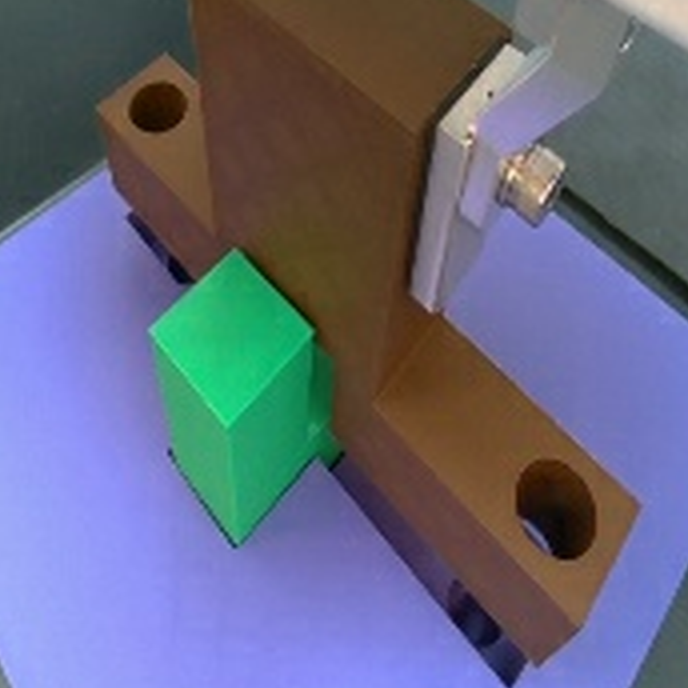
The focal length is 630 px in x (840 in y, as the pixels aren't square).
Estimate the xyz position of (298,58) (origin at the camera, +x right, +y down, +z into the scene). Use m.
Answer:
(-0.008, -0.039, 0.112)

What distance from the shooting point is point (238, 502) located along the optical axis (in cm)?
17.1

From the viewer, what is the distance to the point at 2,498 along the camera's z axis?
7.33 inches

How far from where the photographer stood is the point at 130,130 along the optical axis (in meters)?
0.19

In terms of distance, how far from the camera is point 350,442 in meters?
0.18

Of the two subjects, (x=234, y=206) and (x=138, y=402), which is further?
(x=138, y=402)

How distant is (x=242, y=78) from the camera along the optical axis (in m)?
0.13

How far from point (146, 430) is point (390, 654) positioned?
9.2 centimetres

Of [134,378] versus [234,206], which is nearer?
[234,206]

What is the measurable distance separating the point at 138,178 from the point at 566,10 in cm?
14.7

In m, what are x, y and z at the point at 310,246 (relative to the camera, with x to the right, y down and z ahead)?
(-0.008, -0.017, 0.142)

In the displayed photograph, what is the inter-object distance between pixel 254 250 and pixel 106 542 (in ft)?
0.27

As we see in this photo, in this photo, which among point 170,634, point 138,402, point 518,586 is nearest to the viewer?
point 518,586

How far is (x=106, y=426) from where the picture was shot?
0.660 ft

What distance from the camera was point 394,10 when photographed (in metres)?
0.11

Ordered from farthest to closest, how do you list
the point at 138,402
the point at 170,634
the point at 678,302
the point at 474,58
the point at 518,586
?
the point at 678,302 > the point at 138,402 > the point at 170,634 > the point at 518,586 > the point at 474,58

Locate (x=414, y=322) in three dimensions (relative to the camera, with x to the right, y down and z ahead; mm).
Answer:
(17, -4, 155)

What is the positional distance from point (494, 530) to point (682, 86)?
247 mm

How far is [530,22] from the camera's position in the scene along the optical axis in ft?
0.33

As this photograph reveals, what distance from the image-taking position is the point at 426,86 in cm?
10.6

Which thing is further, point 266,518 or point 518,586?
point 266,518

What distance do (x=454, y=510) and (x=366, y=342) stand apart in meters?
0.04

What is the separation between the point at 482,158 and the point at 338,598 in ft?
0.38
